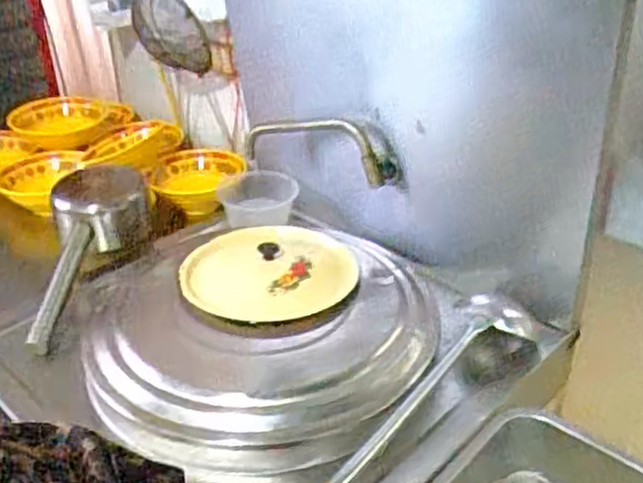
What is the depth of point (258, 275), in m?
0.938
